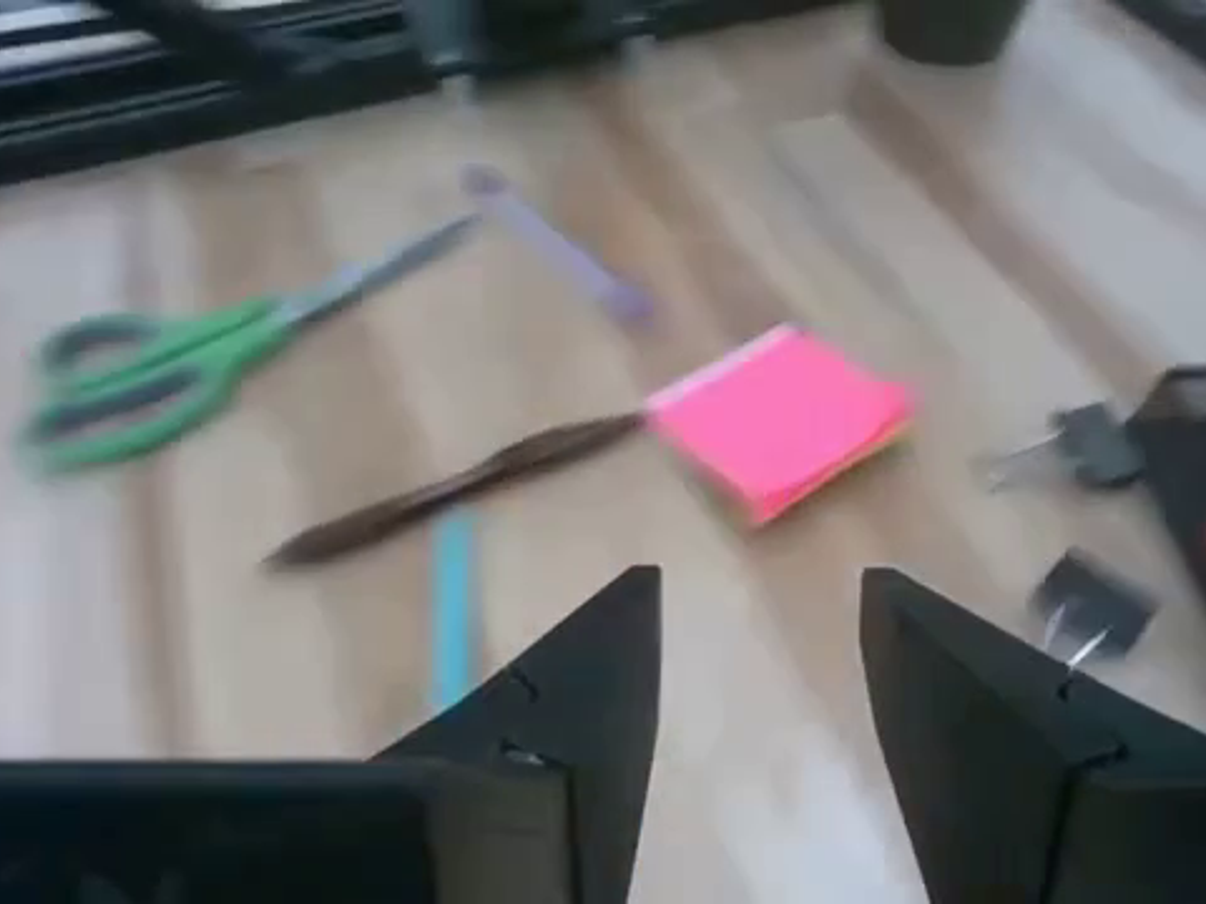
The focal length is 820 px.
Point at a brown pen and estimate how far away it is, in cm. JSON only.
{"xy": [574, 440], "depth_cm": 31.0}
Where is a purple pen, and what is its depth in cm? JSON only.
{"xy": [624, 300], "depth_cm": 35.9}
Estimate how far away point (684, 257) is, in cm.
37.7
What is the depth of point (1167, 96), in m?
0.46
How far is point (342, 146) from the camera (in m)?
0.42
